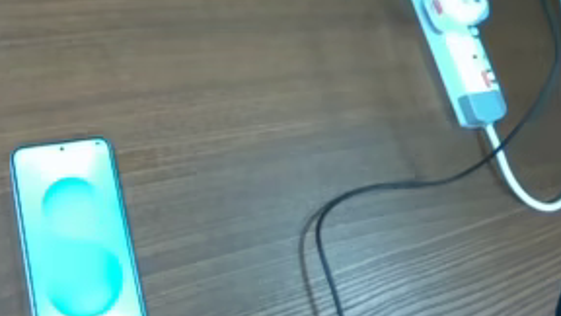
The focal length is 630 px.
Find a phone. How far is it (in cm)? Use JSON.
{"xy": [88, 309], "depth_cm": 41.0}
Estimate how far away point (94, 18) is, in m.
0.504
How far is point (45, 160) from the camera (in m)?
0.434
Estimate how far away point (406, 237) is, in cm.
56.6
